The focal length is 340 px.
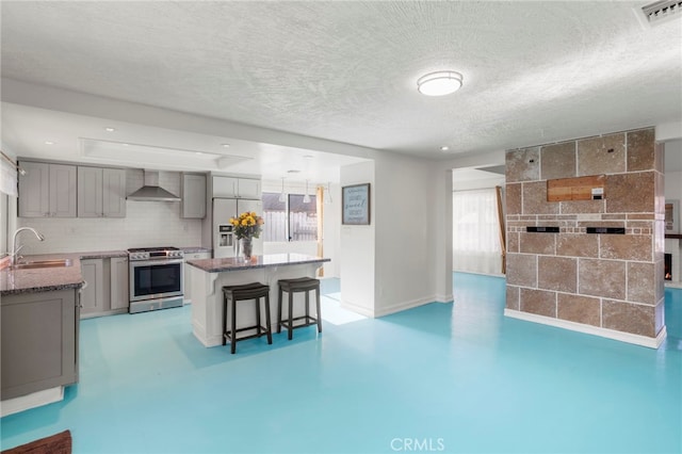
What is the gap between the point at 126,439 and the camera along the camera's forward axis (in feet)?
7.42

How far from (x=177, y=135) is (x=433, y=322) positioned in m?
4.08

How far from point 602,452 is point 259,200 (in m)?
5.95

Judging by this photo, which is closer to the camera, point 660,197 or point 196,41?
point 196,41

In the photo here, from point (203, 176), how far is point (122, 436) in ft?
15.9

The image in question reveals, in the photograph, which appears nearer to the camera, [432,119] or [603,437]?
[603,437]

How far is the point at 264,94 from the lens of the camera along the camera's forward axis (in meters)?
2.89

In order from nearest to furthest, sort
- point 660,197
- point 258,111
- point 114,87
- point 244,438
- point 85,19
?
point 85,19
point 244,438
point 114,87
point 258,111
point 660,197

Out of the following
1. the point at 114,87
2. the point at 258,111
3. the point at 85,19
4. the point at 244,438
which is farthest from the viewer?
the point at 258,111

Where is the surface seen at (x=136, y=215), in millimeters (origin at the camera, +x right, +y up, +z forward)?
(-3607, 198, 5922)

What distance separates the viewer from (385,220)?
17.1 ft

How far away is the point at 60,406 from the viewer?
267 centimetres

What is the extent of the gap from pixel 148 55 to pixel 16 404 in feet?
9.33

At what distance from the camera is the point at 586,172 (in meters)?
4.37

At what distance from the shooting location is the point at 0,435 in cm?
232

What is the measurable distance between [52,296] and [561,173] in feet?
19.2

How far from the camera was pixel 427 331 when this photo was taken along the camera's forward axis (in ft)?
14.5

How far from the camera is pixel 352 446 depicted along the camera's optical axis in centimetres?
219

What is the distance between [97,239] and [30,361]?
348cm

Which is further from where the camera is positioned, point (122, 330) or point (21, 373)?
point (122, 330)

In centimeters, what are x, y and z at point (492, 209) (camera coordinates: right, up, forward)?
(404, 47, 891)

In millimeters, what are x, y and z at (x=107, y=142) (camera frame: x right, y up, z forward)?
(-2929, 1061, 4195)

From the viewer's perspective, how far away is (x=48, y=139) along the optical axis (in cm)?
377
